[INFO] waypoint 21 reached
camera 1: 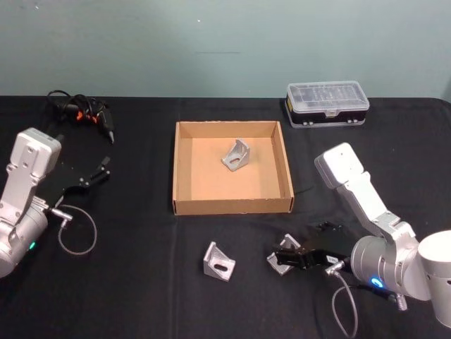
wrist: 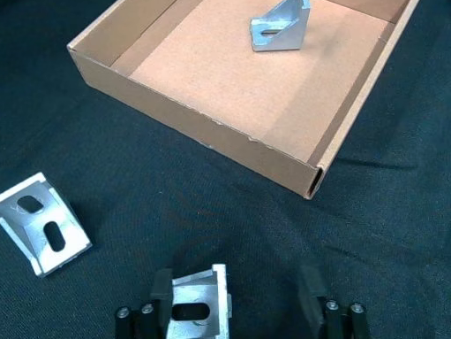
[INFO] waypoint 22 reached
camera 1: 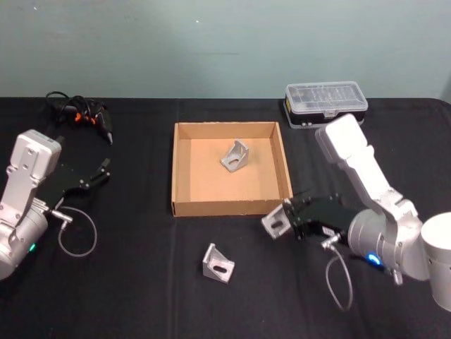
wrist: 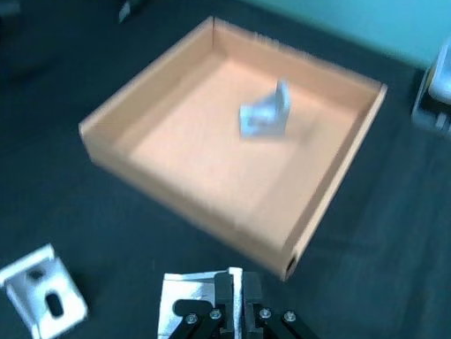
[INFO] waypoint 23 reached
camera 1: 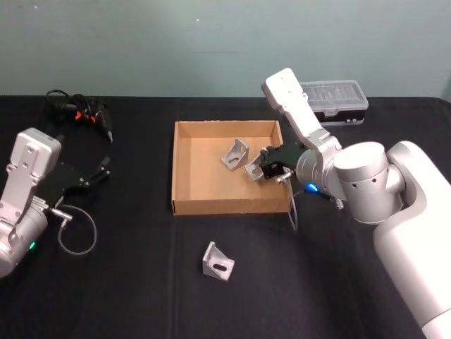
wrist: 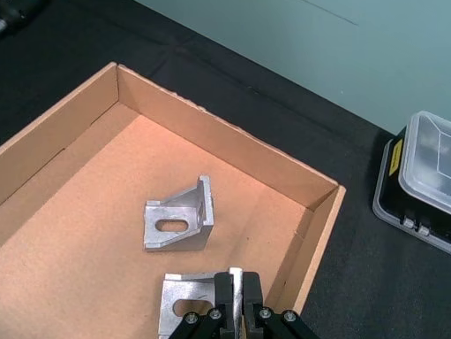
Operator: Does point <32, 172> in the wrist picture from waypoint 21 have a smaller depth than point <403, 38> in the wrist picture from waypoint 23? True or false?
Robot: True
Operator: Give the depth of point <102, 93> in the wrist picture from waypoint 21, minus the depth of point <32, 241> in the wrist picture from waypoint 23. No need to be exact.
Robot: 0.06 meters
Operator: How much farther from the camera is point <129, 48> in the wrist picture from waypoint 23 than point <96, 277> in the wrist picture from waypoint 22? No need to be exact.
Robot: 0.09 meters
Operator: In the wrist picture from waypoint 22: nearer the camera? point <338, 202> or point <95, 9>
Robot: Point <338, 202>
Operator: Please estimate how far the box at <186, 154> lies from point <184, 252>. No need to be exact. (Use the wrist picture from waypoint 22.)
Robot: Around 0.09 meters
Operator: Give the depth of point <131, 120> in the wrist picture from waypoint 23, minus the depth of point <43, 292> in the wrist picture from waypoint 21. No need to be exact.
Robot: 0.08 meters
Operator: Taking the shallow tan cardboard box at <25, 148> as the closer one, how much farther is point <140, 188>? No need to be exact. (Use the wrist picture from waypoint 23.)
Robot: Around 0.03 meters
